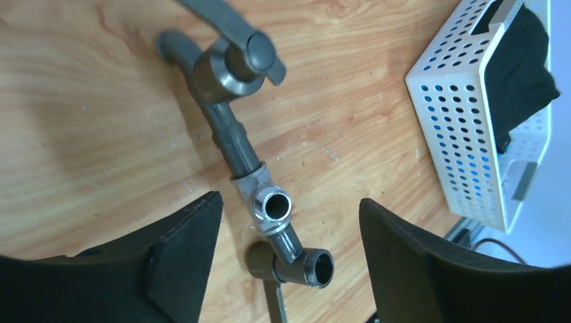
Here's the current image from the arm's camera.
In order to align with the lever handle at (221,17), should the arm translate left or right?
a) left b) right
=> a) left
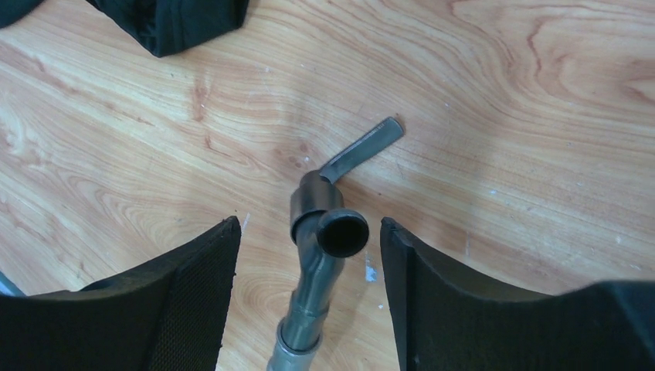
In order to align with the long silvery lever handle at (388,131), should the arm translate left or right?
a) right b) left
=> a) right
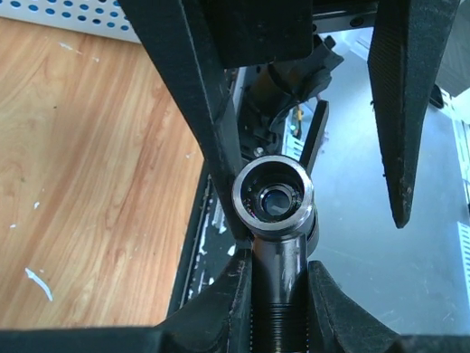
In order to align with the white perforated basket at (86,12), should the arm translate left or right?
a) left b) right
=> a) left
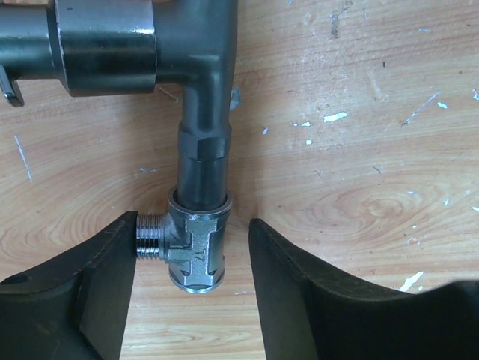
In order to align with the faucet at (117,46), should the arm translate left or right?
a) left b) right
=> a) left
